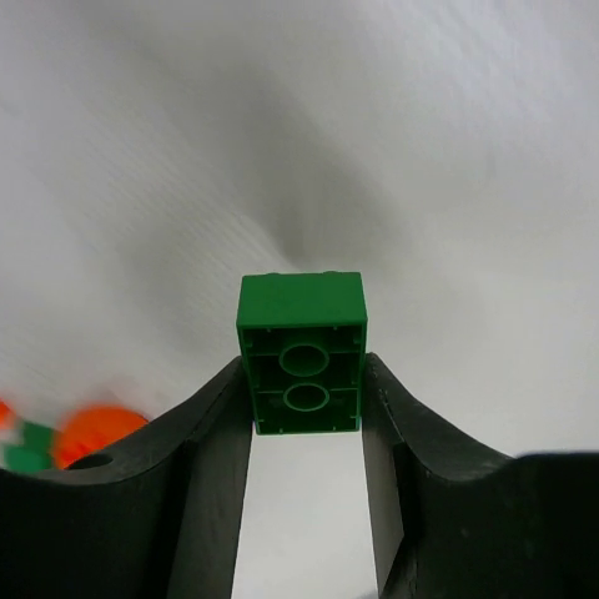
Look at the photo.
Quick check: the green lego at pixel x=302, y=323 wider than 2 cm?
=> yep
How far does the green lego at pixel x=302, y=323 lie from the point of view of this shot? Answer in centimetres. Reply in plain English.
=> The z-distance from the camera to the green lego at pixel x=302, y=323 is 11.6 cm.
